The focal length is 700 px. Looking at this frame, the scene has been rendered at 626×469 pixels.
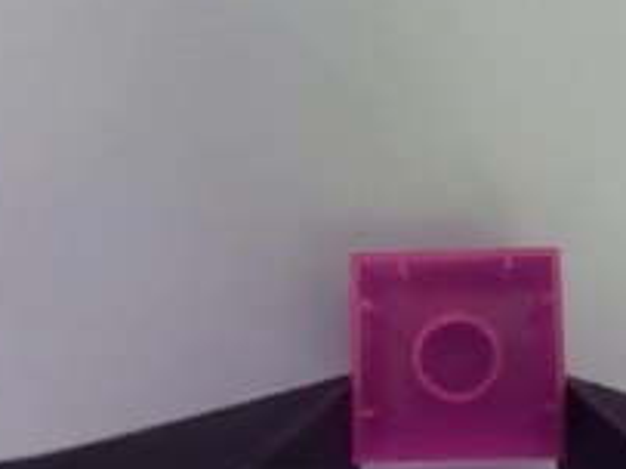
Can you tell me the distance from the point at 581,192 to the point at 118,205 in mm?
94

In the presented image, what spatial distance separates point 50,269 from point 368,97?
0.253ft

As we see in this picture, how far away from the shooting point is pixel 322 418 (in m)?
0.084

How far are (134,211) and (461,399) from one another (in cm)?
8.0

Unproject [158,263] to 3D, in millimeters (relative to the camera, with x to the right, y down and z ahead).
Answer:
(-31, 6, 140)

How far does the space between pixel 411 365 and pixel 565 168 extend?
0.053 m

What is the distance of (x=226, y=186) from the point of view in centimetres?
14.1

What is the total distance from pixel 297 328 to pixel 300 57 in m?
0.056

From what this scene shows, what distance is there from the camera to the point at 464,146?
0.432 feet

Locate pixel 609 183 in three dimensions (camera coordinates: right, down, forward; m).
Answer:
(0.055, -0.010, 0.124)

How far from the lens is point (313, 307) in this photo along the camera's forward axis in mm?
131

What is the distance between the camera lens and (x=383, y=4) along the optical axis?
0.143m

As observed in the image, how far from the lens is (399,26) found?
141 millimetres

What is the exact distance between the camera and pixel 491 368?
0.096 meters

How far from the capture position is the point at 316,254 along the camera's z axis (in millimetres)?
133

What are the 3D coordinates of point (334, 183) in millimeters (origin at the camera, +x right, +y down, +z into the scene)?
(4, -10, 136)

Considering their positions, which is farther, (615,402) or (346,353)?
(346,353)

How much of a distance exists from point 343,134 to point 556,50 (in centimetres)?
4.6

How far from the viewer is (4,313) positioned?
14.6 centimetres
